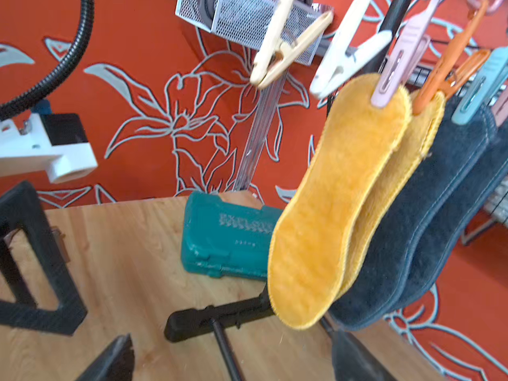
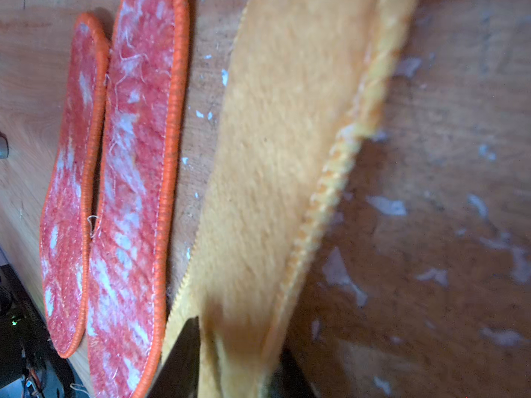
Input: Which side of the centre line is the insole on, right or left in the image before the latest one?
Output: right
